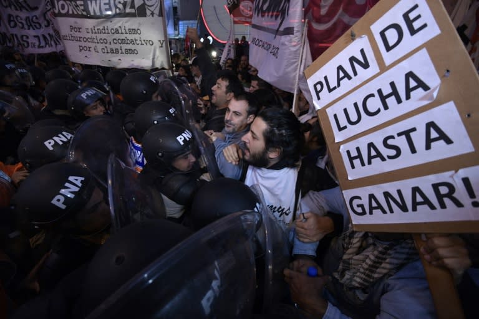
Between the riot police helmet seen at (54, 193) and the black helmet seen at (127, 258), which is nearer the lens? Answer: black helmet
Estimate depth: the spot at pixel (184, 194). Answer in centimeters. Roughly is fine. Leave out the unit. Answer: 125
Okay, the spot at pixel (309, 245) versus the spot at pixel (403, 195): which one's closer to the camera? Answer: spot at pixel (403, 195)
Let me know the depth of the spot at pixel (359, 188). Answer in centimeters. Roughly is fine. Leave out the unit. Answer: 76
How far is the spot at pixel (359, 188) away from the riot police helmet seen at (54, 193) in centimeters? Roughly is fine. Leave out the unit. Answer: 97
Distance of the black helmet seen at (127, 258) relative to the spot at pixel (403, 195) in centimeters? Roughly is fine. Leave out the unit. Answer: 68
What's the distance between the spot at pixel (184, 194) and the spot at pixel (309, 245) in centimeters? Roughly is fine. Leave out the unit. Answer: 57
